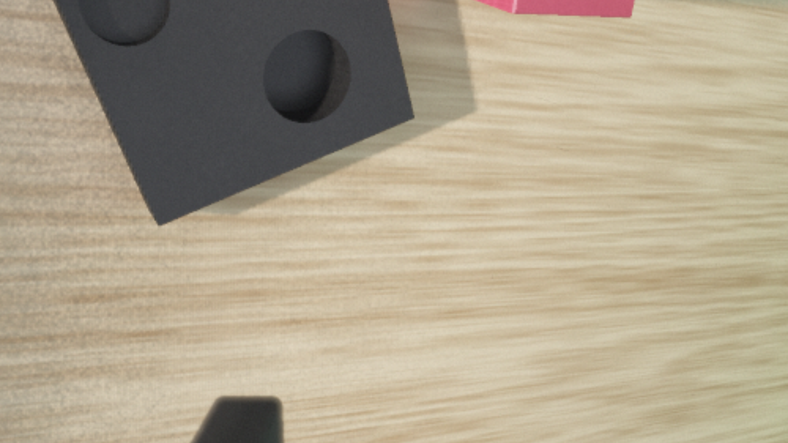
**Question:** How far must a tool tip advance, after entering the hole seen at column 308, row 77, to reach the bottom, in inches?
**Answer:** roughly 0.6in

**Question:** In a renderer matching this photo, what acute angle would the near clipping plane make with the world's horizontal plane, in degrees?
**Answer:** roughly 36°

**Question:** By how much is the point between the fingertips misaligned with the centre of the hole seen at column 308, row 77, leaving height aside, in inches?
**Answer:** roughly 1.9in

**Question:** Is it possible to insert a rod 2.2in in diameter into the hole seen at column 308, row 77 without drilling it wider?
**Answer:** nope

